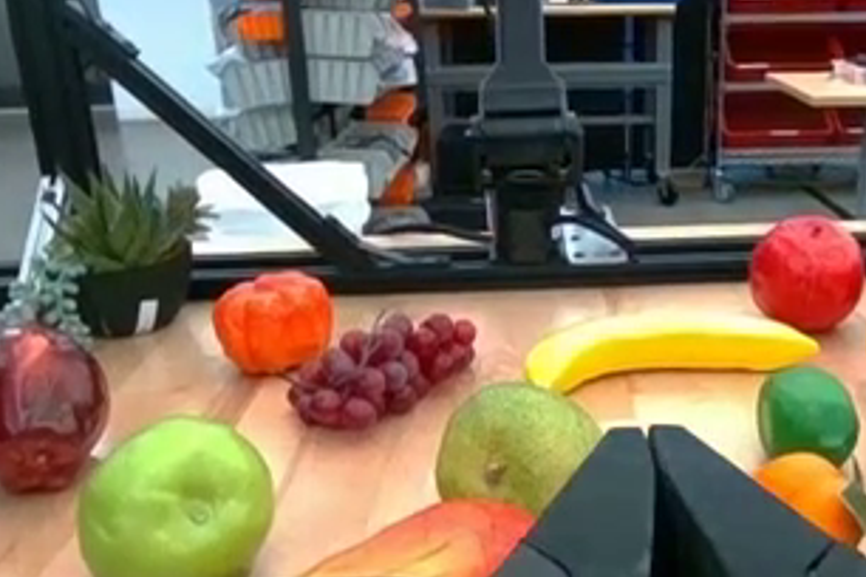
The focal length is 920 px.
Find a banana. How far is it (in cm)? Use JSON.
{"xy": [657, 340], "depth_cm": 58.5}
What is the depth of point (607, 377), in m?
0.584
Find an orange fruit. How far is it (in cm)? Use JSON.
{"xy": [816, 473], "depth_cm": 38.3}
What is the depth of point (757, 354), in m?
0.582
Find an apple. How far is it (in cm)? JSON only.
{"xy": [24, 394], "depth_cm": 44.9}
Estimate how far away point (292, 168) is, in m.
2.416
